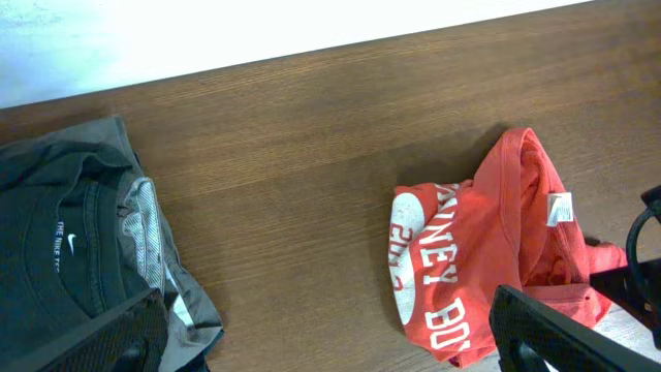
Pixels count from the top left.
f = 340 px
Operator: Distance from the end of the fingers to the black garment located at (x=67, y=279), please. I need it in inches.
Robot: 11.7 in
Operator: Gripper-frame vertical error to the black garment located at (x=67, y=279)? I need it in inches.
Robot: down 4.9 in
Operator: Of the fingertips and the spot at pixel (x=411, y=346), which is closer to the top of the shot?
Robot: the fingertips
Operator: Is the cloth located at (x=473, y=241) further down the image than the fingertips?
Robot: no
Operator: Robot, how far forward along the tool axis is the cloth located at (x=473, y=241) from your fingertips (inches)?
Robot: 9.1 in
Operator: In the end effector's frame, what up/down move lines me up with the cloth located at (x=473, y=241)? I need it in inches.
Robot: down 5.6 in
